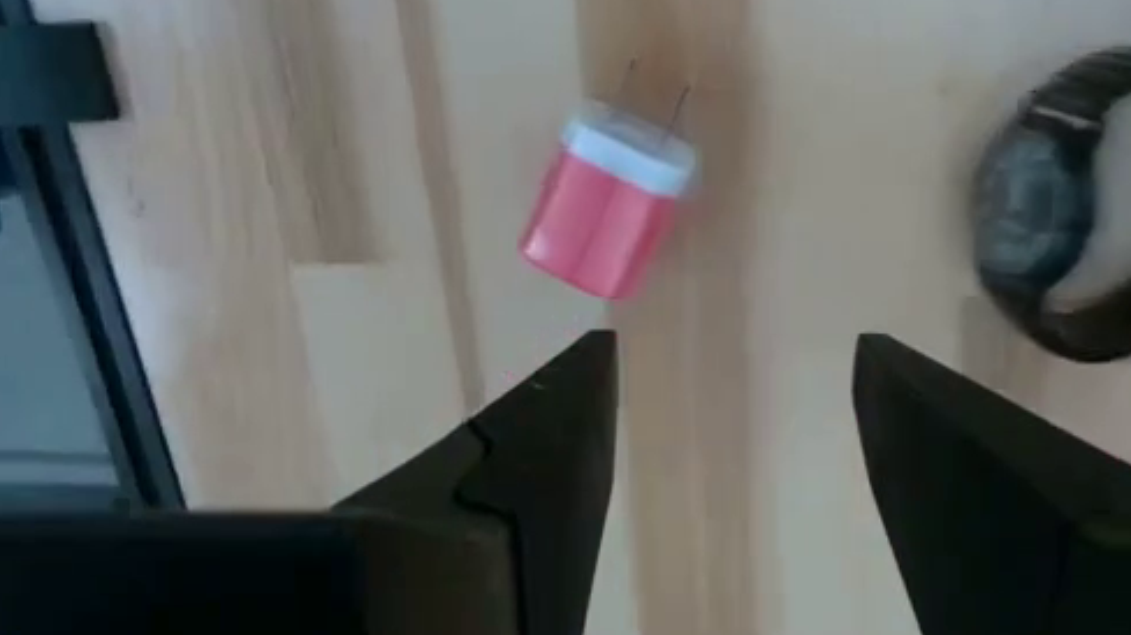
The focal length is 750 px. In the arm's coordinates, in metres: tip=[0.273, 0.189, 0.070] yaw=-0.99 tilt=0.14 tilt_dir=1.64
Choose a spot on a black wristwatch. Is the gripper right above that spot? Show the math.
Black wristwatch: pixel (1125, 200)
Where the gripper would land: (748, 215)
Error right in the image ≈ 0.087 m
Error up in the image ≈ 0.007 m
Image right, in the arm's axes = (cos(yaw), sin(yaw)) = (cos(-0.99), sin(-0.99)) = (0.549, -0.836)
Image up, in the arm's axes = (-sin(yaw), cos(yaw)) = (0.836, 0.549)
Move = error right · image right + error up · image up = 0.087 · (0.549, -0.836) + 0.007 · (0.836, 0.549) = (0.054, -0.069) m
Target = tip + move = (0.273, 0.189) + (0.054, -0.069) = (0.327, 0.120) m
Length of the move = √(0.054² + (-0.069)²) = 0.088 m
Lined up (within 0.02 m)? 0.088 ≥ 0.02, so no
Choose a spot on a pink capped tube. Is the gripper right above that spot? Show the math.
Pink capped tube: pixel (608, 202)
Where the gripper would land: (748, 215)
Error right in the image ≈ -0.029 m
Error up in the image ≈ 0.011 m
Image right, in the arm's axes = (cos(yaw), sin(yaw)) = (cos(-0.99), sin(-0.99)) = (0.549, -0.836)
Image up, in the arm's axes = (-sin(yaw), cos(yaw)) = (0.836, 0.549)
Move = error right · image right + error up · image up = -0.029 · (0.549, -0.836) + 0.011 · (0.836, 0.549) = (-0.007, 0.030) m
Target = tip + move = (0.273, 0.189) + (-0.007, 0.030) = (0.266, 0.219) m
Length of the move = √((-0.007)² + 0.030²) = 0.031 m
Lined up (within 0.02 m)? 0.031 ≥ 0.02, so no
